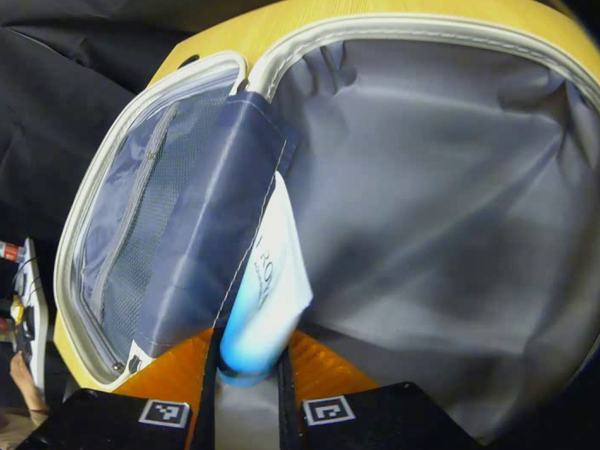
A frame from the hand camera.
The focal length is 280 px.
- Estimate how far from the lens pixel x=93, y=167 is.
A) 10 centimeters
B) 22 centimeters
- B
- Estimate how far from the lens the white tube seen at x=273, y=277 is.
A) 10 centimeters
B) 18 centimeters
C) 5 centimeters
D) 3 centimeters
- A
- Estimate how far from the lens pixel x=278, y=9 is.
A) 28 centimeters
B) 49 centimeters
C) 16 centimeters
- A
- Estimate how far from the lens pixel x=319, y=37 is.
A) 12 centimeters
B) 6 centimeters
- A
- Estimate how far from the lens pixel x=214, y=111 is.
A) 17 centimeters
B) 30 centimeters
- A
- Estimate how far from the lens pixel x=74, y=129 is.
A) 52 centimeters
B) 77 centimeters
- A
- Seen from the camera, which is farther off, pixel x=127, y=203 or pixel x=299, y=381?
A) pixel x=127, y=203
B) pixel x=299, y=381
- A
